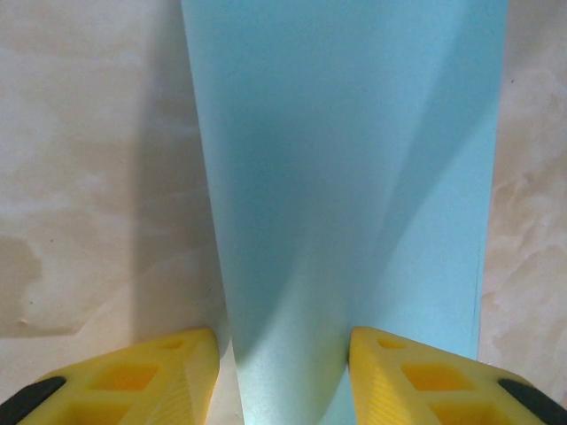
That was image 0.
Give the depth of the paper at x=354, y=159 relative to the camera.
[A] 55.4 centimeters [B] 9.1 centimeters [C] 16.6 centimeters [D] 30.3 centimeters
[B]
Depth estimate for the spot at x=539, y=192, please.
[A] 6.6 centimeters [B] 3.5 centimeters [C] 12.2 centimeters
[C]
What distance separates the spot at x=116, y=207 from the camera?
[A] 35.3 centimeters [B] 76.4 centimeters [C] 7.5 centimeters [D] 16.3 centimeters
[C]
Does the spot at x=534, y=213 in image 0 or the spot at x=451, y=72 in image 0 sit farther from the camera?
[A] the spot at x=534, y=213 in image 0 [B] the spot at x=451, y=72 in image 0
[A]
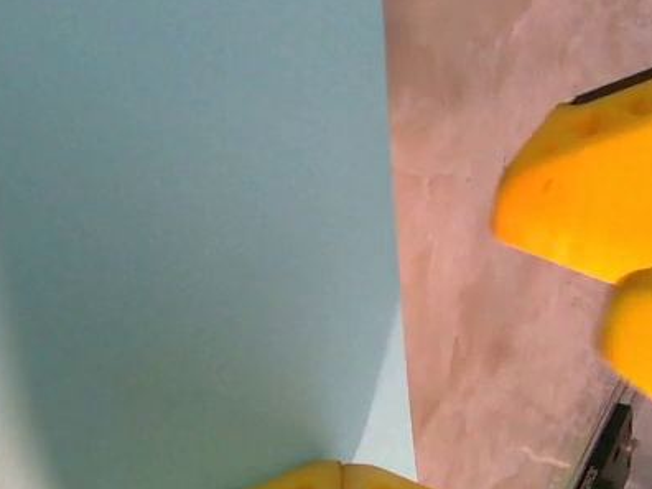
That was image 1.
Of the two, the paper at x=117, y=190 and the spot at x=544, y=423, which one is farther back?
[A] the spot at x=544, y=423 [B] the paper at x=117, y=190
[A]
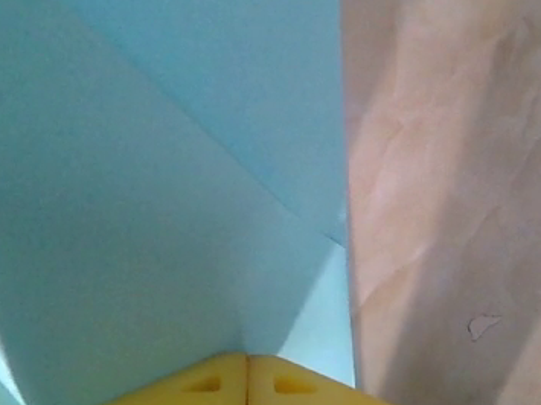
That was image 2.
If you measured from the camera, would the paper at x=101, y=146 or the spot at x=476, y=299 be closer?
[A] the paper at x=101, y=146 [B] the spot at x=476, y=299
[A]
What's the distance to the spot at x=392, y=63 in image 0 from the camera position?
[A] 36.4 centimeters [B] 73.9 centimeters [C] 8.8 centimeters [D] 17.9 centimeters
[C]
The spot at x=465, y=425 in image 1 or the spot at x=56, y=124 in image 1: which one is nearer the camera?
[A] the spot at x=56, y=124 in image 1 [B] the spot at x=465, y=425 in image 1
[A]
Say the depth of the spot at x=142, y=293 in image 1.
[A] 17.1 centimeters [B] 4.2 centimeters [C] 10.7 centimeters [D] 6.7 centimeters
[C]
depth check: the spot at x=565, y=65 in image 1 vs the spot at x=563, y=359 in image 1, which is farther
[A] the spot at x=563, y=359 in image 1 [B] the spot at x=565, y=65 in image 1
[A]
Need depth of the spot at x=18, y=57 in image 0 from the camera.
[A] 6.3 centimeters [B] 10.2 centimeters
[A]
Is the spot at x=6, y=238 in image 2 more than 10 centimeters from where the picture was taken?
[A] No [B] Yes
[A]
